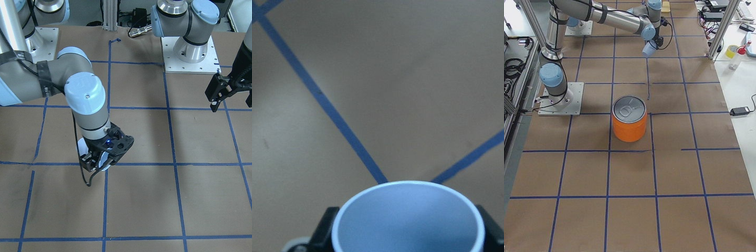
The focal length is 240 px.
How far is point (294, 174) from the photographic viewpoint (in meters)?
0.250

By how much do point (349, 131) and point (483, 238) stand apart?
16.6 centimetres

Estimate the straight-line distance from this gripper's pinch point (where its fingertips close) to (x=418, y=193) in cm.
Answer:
2.7

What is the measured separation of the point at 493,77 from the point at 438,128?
0.245ft

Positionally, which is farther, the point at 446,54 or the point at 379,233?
the point at 446,54

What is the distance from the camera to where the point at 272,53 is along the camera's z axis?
25.0 centimetres

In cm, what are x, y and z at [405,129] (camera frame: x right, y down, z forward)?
(2.7, 0.3, 24.5)

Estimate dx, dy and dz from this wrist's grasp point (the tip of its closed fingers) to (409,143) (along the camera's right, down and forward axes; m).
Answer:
(0.016, -0.040, 0.085)

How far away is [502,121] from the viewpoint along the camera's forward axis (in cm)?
24.1

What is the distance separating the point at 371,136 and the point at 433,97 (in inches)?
2.92

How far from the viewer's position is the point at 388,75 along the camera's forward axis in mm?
246

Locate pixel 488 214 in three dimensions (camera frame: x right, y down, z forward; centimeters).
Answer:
(5.8, 4.6, 12.6)

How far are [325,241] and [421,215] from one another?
0.059 m

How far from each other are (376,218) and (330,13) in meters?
0.204

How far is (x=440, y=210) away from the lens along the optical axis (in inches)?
5.56

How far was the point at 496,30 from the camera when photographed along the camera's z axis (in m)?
0.241

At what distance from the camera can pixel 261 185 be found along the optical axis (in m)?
0.251

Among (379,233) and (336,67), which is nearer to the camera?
(379,233)

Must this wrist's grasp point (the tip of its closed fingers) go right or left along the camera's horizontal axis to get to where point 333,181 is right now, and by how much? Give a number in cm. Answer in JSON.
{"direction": "left", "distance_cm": 6.2}

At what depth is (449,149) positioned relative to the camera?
0.243 meters

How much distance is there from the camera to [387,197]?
0.142 metres

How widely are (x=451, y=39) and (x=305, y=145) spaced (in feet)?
0.597

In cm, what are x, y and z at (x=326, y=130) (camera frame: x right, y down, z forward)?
(-5.2, 0.5, 24.8)

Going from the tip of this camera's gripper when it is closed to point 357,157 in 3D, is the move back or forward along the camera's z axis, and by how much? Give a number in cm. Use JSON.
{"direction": "forward", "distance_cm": 8.7}
